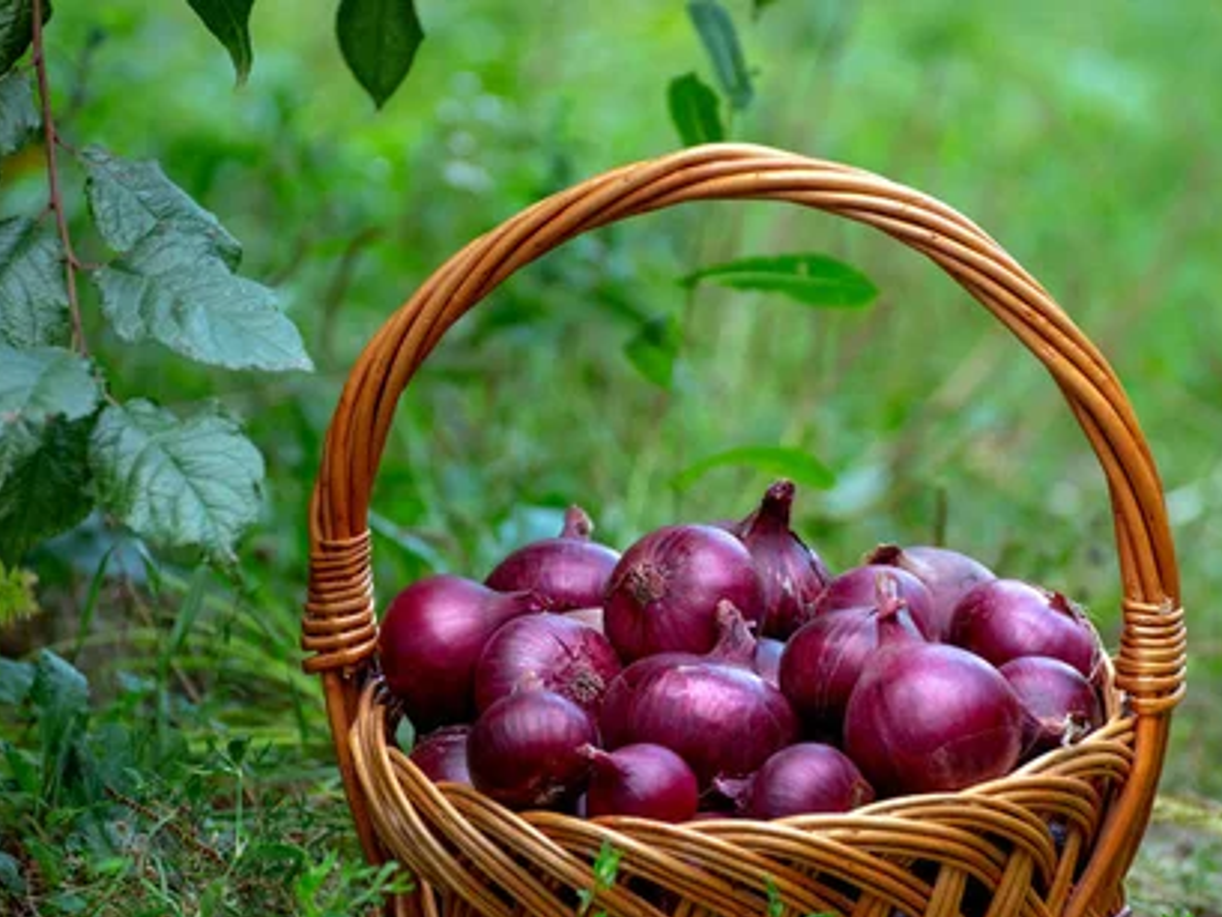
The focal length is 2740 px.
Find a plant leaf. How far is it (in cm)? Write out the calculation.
Pixel: (198, 306)
Edges: (112, 264), (309, 359)
Apparent size = sqrt((309 - 112)^2 + (359 - 264)^2) = 219 px
Physical size: about 7.7 cm
Distance from the camera = focal length * physical size / apparent size = 2740 * 7.7 / 219 = 96.3 cm
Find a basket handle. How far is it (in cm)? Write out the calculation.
Pixel: (844, 198)
Edges: (371, 342), (1160, 497)
Apparent size = sqrt((1160 - 371)^2 + (497 - 342)^2) = 804 px
Physical size: about 29.7 cm
Distance from the camera = focal length * physical size / apparent size = 2740 * 29.7 / 804 = 101.2 cm
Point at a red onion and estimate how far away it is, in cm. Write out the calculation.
Pixel: (703, 706)
Edges: (605, 700), (793, 712)
Apparent size = sqrt((793 - 605)^2 + (712 - 700)^2) = 188 px
Physical size: about 7.0 cm
Distance from the camera = focal length * physical size / apparent size = 2740 * 7.0 / 188 = 102.0 cm
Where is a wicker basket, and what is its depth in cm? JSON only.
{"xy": [790, 873], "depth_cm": 95.2}
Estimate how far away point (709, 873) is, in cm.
95.3
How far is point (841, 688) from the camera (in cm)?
103.8
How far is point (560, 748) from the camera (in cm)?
98.3
